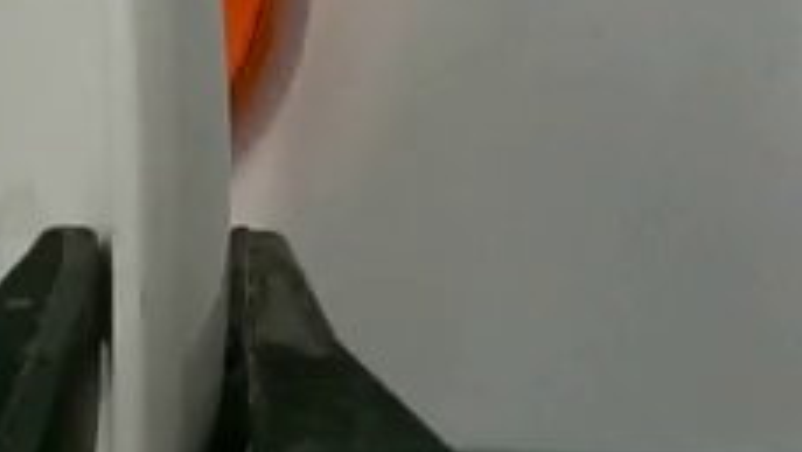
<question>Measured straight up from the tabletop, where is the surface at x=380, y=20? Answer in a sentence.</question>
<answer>Measured up from the tabletop, the surface at x=380, y=20 is at 0.0 cm.</answer>
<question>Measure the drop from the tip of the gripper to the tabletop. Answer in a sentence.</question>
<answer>The fingertips are 24.7 cm off the tabletop.</answer>
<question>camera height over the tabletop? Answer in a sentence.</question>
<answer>The camera is 37.0 cm above the tabletop.</answer>
